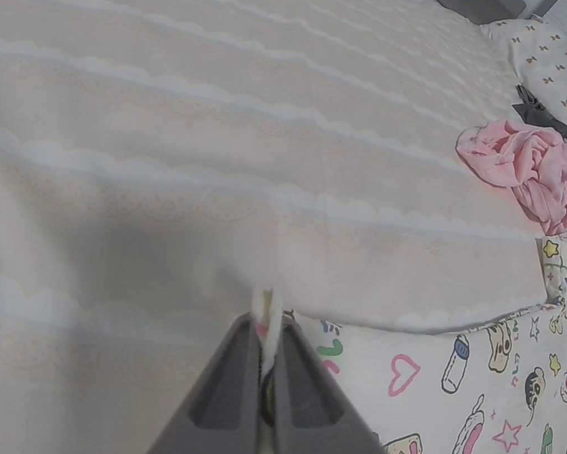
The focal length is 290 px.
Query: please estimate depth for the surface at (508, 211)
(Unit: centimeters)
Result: 30 cm
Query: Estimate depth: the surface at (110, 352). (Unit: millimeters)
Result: 106 mm
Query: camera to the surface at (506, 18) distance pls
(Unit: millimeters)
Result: 884 mm
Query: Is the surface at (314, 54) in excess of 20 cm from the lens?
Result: Yes
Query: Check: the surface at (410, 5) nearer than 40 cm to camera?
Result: No
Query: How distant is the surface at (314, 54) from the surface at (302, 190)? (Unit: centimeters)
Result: 17 cm
